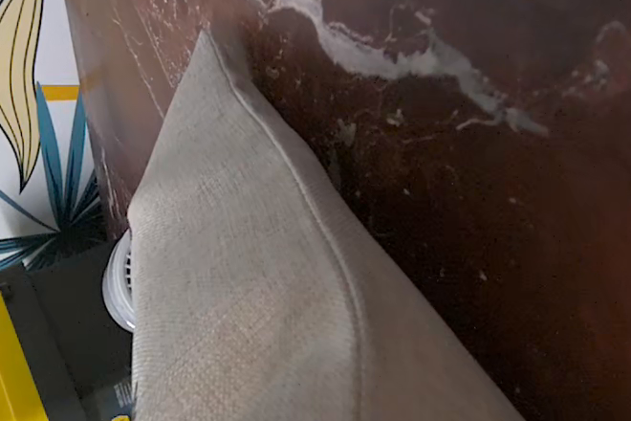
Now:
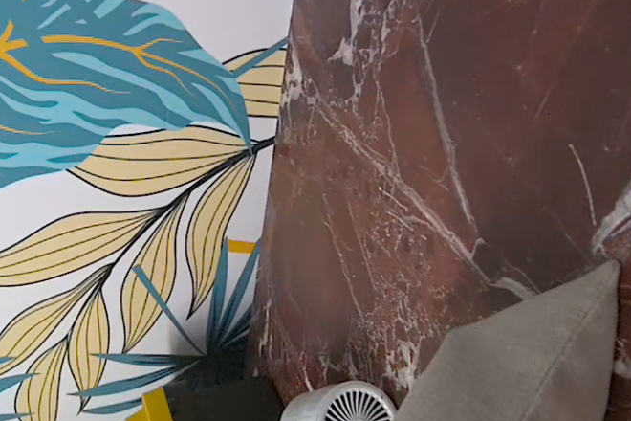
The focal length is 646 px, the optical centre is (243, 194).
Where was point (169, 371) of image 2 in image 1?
[20, 257]
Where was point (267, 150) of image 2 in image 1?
out of view
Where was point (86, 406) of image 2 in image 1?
out of view
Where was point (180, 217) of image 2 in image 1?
out of view
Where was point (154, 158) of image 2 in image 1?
out of view
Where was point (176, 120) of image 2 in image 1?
out of view
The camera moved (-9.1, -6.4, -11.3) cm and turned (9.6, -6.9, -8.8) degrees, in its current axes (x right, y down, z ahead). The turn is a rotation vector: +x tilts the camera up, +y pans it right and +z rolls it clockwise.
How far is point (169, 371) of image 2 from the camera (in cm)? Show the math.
Match in image 1: (20, 257)
Lens distortion: small, but non-square pixels can throw off triangulation
Depth by eye: about 90.0 cm
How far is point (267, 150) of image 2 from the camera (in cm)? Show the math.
Match in image 1: out of view, so can't triangulate
Depth by eye: about 68.7 cm
